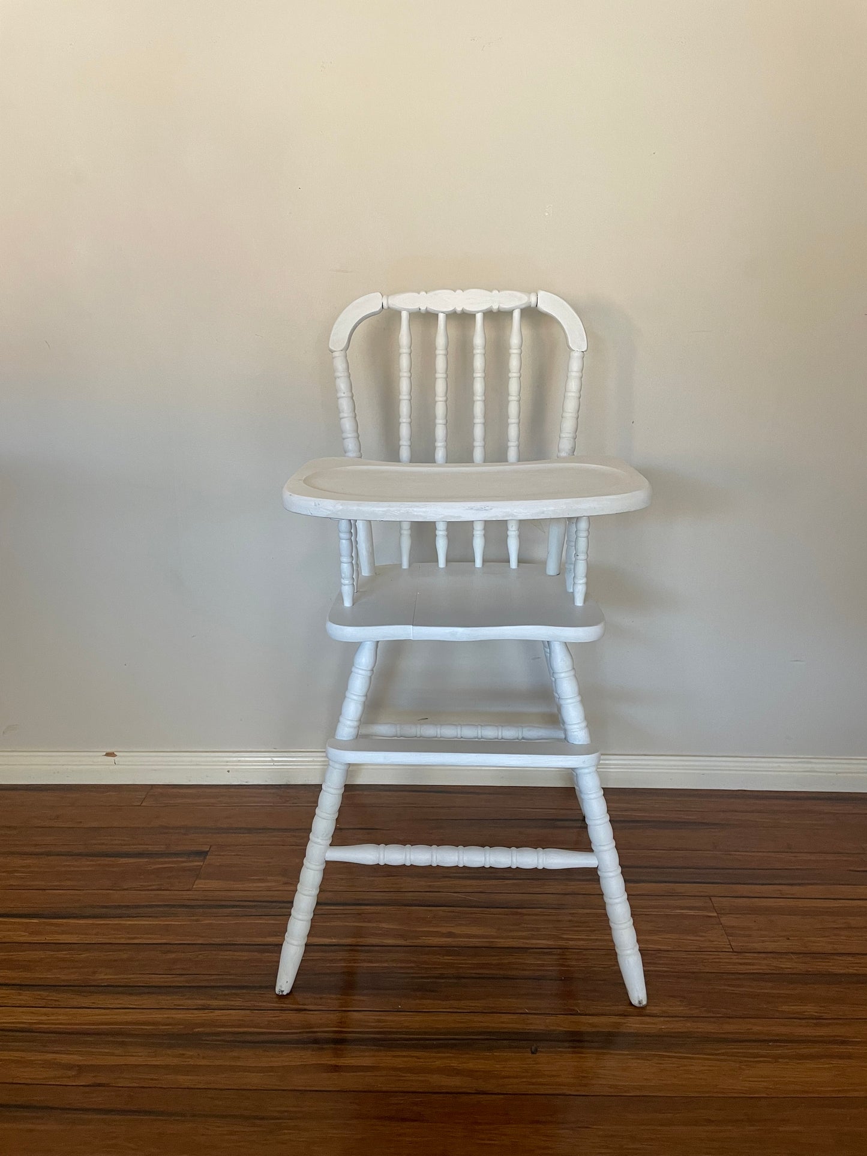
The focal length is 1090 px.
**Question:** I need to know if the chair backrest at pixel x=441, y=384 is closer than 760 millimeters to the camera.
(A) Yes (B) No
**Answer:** (B) No

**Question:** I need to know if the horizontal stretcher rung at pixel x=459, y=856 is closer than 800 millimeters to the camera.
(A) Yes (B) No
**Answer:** (B) No

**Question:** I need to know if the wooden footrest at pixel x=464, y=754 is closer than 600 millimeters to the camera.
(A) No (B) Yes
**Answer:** (A) No

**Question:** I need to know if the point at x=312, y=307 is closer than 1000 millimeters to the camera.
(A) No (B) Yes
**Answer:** (A) No

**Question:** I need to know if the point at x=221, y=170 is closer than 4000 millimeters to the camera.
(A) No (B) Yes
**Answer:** (B) Yes

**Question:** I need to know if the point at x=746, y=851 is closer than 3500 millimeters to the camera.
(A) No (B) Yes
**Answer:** (B) Yes

